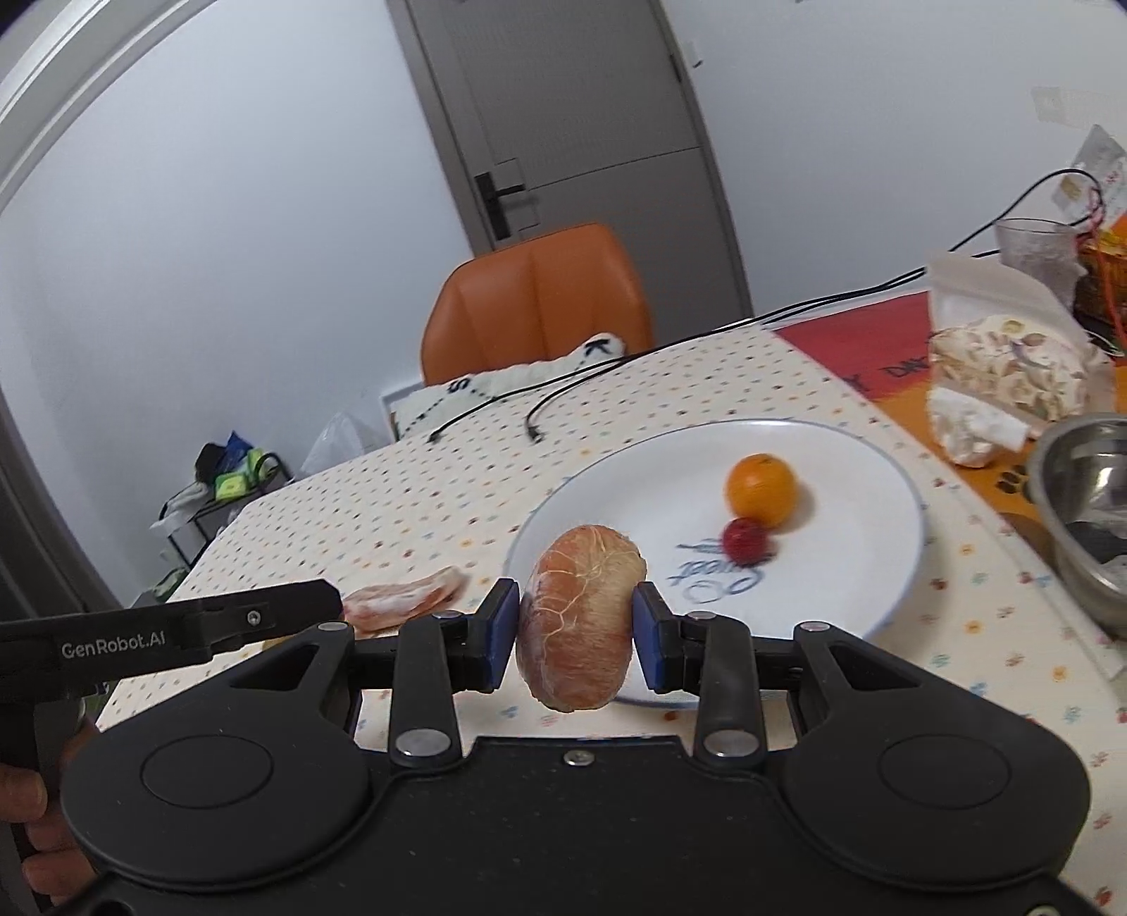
Prompt: Is the small red fruit at (747,540)'s width under 10 millimeters? Answer yes or no.
Response: No.

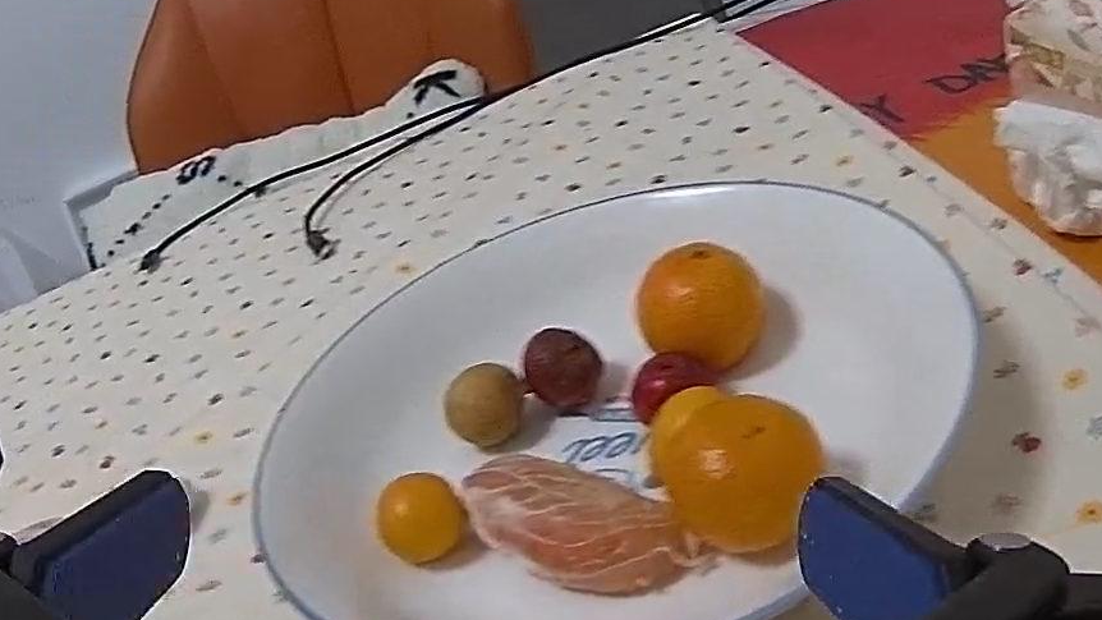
Prompt: Is the small tangerine at (419,517)'s width under 47 millimeters? Answer yes or no.
Response: Yes.

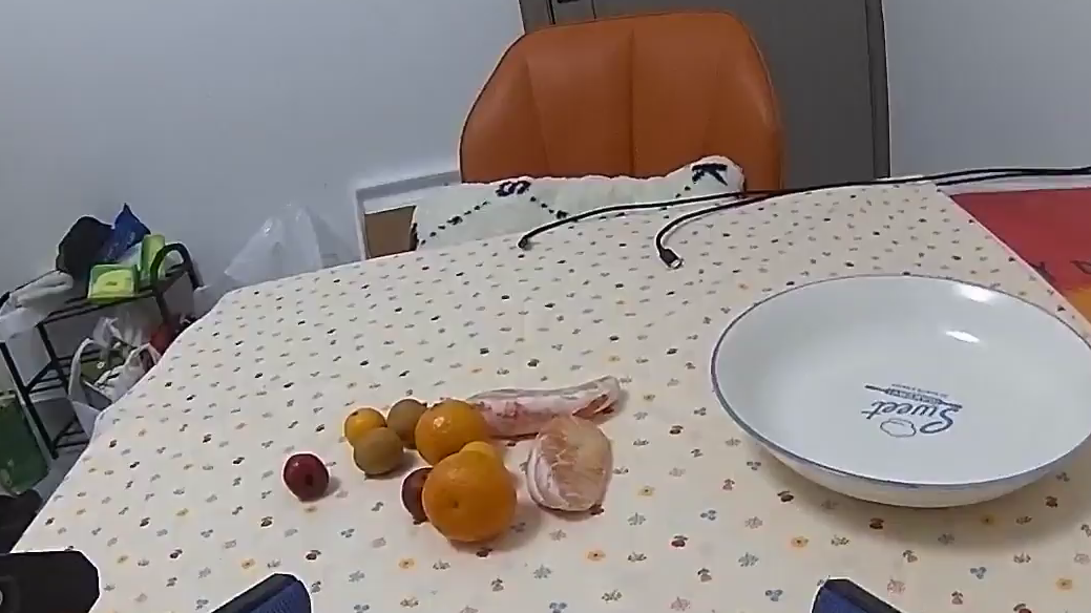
Prompt: Is the peeled pomelo segment at (570,464)'s width under 99 millimeters? Answer yes or no.
Response: Yes.

